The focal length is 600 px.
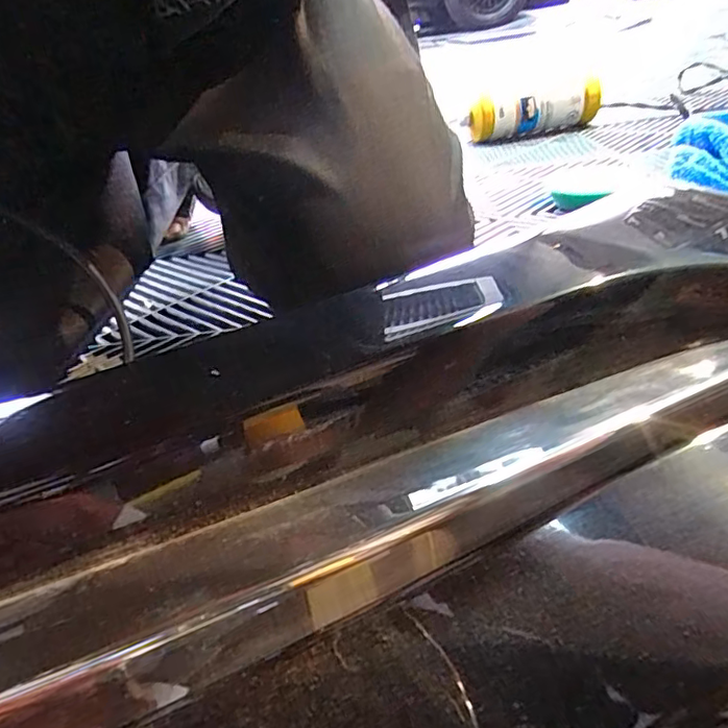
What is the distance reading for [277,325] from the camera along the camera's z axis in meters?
0.38

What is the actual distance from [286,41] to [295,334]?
0.586 ft

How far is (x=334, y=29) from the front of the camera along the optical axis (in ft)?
1.22

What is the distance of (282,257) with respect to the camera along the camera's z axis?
0.37m

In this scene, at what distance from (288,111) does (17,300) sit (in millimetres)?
201

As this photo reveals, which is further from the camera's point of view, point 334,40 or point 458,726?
point 334,40

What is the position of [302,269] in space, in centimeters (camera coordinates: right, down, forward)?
(-3.7, -5.7, 36.5)

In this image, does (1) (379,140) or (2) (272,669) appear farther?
(1) (379,140)

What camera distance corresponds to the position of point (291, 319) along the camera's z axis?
374 mm

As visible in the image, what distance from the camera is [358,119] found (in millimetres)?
355

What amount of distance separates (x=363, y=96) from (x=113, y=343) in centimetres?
26.9

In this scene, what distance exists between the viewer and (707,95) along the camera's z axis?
1.18 meters

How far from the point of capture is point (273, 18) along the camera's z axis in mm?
368

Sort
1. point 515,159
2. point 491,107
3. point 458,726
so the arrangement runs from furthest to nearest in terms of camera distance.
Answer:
point 491,107
point 515,159
point 458,726

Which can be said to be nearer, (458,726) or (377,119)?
(458,726)

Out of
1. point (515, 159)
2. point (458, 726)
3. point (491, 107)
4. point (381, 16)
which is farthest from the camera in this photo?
point (491, 107)

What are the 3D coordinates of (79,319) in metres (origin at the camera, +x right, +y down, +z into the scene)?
(-0.177, -0.028, 0.375)

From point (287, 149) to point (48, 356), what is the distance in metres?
0.19

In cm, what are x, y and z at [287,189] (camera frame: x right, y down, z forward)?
(-4.6, -10.5, 36.0)

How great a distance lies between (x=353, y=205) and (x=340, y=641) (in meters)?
0.24

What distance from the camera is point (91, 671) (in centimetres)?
18.1

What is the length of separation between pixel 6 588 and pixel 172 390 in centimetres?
24.3

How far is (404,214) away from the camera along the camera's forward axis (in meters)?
0.34
